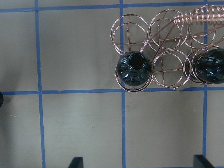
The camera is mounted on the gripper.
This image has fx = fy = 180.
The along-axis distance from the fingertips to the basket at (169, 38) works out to 14.5 inches.
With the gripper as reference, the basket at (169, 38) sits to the right.
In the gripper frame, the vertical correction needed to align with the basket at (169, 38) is 7.1 inches up.
